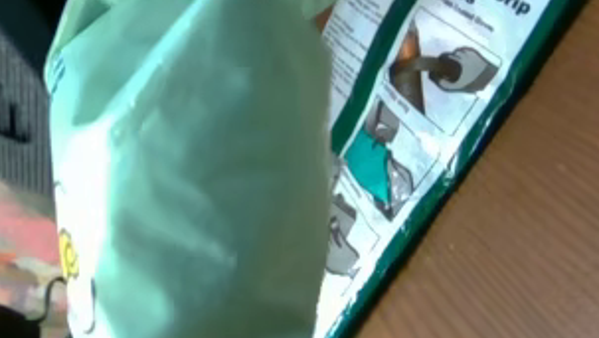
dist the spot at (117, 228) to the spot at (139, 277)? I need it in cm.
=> 0.5 centimeters
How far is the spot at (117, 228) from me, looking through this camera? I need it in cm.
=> 6.0 centimeters
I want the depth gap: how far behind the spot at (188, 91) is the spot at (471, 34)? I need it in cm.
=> 22.1 centimeters
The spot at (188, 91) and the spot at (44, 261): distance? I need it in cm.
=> 119.2 centimeters
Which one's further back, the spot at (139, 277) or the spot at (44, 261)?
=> The spot at (44, 261)
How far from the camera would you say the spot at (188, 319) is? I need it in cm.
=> 6.3 centimeters
